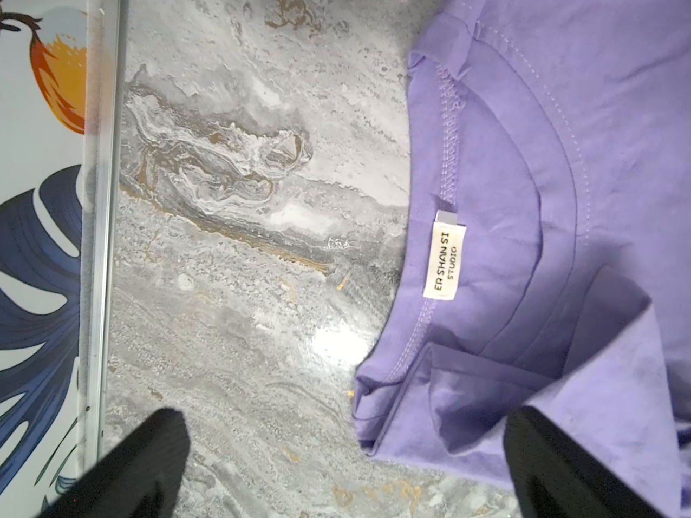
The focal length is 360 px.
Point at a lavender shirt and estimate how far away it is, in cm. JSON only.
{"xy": [640, 92], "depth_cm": 16.6}
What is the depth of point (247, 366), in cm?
22.9
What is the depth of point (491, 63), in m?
0.170
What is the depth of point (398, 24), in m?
0.173
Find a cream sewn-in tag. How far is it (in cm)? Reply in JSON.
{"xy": [449, 232], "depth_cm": 19.2}
